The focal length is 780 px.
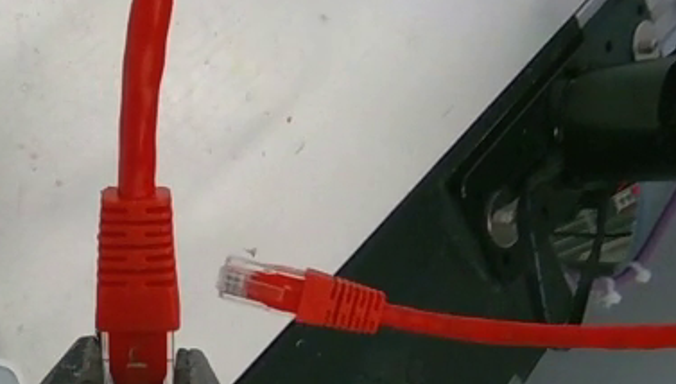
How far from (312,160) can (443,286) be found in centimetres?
10.6

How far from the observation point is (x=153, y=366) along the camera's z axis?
0.12 m

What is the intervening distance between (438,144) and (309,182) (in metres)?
0.09

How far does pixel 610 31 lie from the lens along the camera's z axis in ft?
1.63

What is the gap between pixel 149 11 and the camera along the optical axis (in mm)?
111

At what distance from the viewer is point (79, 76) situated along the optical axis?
0.883 feet

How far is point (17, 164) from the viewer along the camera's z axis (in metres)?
0.25

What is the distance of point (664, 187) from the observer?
1.819 ft

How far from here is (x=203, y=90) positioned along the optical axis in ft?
1.00

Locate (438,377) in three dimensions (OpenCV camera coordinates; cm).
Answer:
(4.9, 9.3, 40.1)

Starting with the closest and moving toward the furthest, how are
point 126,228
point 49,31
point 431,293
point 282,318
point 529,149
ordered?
point 126,228, point 49,31, point 282,318, point 431,293, point 529,149

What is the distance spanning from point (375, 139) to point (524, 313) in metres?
0.15

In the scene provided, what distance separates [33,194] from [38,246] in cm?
1.8

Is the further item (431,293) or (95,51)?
(431,293)

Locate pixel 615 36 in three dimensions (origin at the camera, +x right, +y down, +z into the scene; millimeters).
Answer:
(154, -87, 500)

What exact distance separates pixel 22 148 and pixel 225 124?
3.42 inches

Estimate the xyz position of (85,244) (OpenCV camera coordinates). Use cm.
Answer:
(-9.1, 1.9, 26.9)

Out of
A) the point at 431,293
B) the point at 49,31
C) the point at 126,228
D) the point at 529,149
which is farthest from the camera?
the point at 529,149

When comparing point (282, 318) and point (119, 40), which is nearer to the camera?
point (119, 40)

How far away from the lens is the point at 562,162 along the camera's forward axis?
1.476 feet

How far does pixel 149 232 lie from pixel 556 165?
1.186 feet

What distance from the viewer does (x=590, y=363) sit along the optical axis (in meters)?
0.50

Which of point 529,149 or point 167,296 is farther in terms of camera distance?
point 529,149
